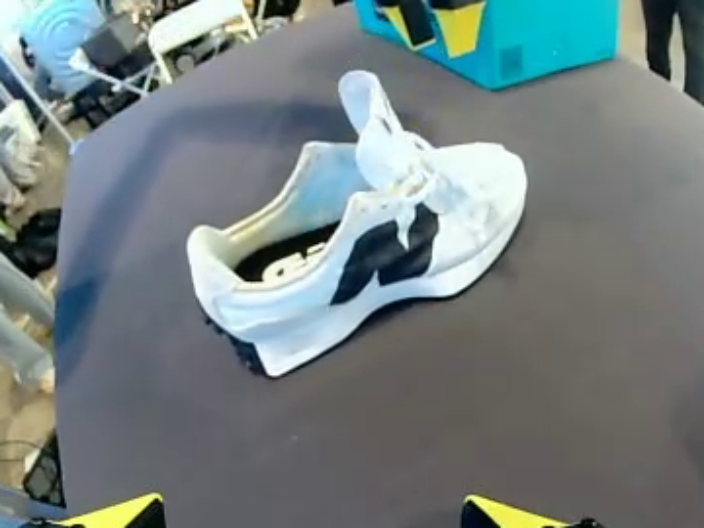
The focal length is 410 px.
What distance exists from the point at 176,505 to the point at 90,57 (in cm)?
273.6

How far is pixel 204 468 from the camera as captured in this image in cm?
27.5

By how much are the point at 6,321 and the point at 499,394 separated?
1720mm

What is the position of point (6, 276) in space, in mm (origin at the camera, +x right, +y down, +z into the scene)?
(-1406, -36, 1265)

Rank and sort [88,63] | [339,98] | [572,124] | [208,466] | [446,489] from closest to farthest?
[446,489] < [208,466] < [572,124] < [339,98] < [88,63]

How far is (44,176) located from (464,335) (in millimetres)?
3966

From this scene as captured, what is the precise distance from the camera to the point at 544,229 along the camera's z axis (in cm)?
34.6

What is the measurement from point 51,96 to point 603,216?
16.186 ft

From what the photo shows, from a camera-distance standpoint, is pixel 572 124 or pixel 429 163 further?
pixel 572 124

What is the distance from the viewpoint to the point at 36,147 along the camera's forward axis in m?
3.391

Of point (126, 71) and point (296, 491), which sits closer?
point (296, 491)

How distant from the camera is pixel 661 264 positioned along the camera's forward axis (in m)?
0.300

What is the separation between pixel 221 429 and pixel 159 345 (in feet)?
0.393

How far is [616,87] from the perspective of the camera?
480 mm

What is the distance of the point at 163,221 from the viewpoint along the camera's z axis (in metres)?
0.478

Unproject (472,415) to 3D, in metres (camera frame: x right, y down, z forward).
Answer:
(0.085, 0.101, 0.262)

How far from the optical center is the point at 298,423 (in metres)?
0.284

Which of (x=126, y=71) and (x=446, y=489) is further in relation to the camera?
(x=126, y=71)

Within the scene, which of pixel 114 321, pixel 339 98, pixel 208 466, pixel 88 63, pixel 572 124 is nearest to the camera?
pixel 208 466

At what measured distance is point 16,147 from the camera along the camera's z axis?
3077mm

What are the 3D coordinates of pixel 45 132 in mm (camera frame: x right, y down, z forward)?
(-3580, -1856, 3831)

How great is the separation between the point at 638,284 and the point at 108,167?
2.560ft

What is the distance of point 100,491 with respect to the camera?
0.275 metres
